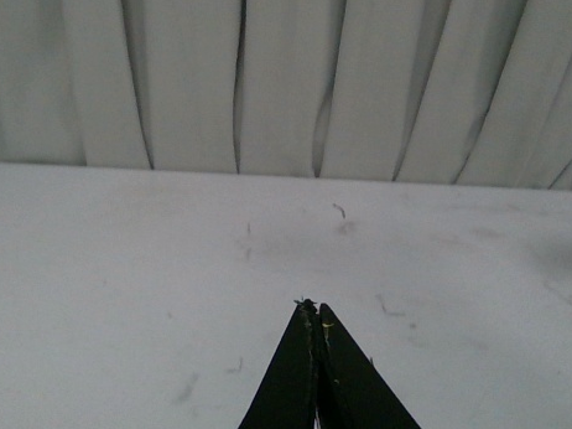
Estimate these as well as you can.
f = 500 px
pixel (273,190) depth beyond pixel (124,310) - 21.4 cm.
